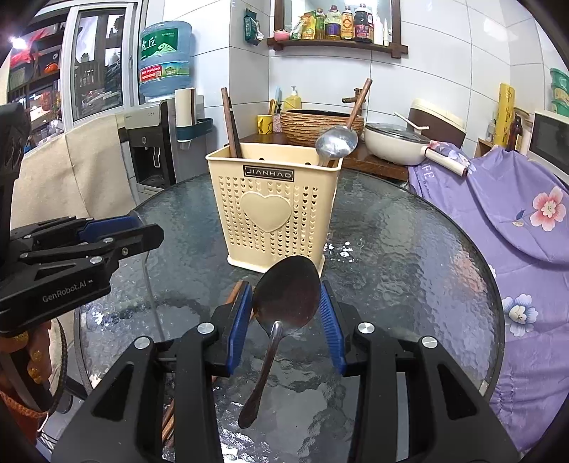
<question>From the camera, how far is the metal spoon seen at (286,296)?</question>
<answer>About 11.0 centimeters.</answer>
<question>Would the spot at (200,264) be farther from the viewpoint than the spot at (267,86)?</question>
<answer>No.</answer>
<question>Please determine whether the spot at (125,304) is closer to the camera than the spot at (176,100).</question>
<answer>Yes.</answer>
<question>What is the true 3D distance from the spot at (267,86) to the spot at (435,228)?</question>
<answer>About 119.9 centimeters.</answer>
